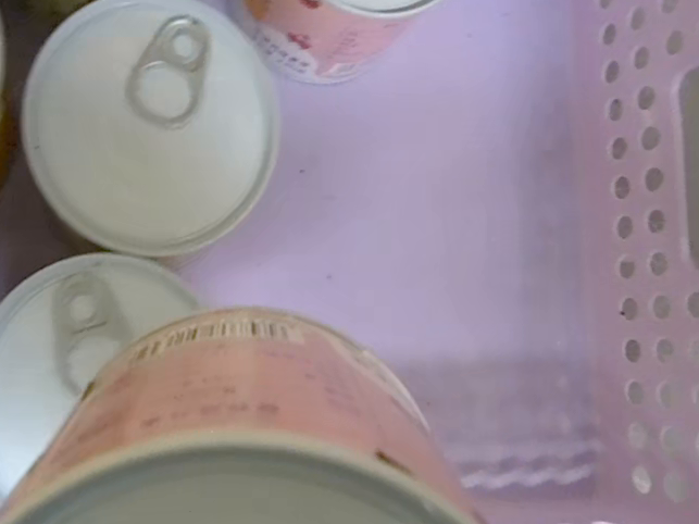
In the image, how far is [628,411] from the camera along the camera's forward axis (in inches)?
12.05

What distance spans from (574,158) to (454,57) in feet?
0.215

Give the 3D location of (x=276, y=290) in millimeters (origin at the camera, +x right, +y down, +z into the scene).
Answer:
(-30, 10, 277)

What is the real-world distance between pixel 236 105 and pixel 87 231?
57 millimetres

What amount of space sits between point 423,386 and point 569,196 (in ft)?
0.331

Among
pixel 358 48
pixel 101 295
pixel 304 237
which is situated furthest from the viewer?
pixel 304 237

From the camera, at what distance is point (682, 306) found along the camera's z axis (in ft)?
0.933

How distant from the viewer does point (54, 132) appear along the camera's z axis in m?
0.195

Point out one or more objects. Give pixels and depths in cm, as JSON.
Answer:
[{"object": "lilac basket", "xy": [449, 182], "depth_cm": 30.8}]

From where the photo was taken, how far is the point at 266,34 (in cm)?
26.7

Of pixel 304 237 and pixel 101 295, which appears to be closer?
pixel 101 295

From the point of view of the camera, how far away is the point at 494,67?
32.1 cm

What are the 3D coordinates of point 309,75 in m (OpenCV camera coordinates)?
(-0.018, -0.069, 0.284)

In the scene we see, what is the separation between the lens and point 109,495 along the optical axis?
7.0 centimetres

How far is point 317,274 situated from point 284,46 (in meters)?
0.082

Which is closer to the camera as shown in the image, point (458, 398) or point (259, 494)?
point (259, 494)

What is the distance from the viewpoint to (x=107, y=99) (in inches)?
7.92

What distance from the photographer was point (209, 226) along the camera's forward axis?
21.0cm
